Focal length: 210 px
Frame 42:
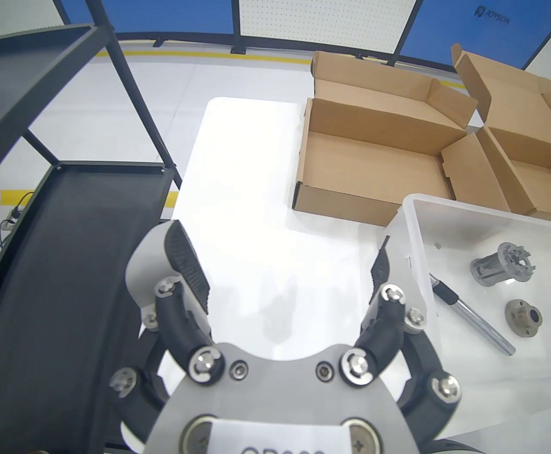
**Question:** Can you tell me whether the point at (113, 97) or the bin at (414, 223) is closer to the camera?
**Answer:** bin at (414, 223)

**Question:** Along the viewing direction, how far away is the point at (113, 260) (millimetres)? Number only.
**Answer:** 472

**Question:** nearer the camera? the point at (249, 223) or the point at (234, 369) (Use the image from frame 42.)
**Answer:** point at (234, 369)

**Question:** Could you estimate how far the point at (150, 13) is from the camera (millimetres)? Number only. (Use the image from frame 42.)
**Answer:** 1544

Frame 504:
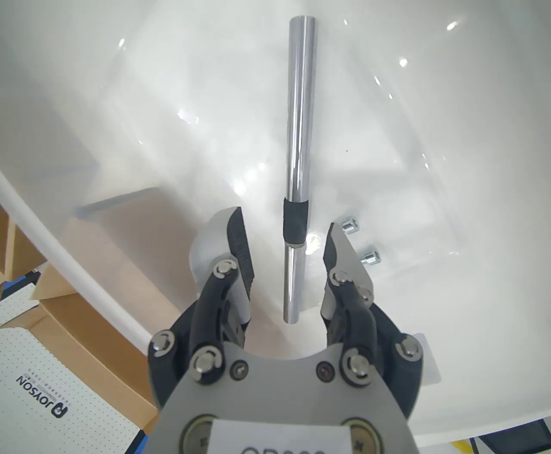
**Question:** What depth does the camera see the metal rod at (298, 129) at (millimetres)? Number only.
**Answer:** 136

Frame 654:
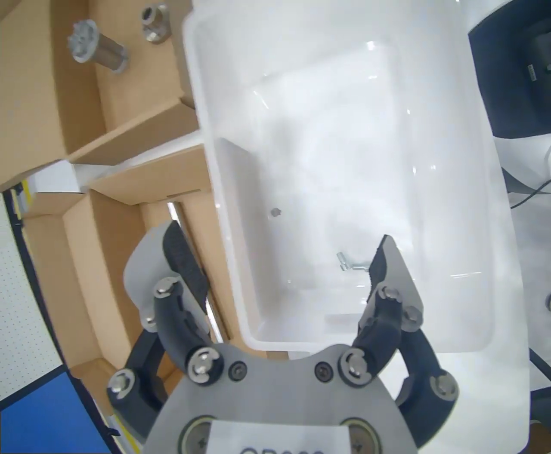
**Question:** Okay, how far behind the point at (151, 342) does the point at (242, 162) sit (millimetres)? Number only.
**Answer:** 156

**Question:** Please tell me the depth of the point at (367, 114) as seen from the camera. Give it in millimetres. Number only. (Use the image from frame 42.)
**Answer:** 384

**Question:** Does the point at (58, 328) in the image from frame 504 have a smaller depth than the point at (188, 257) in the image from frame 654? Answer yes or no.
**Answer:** No.

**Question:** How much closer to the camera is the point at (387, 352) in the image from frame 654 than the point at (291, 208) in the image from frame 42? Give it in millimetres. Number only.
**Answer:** 274

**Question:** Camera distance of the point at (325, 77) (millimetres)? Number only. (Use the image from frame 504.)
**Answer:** 124

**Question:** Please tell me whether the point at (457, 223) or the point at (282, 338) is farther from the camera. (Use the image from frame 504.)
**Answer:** point at (282, 338)

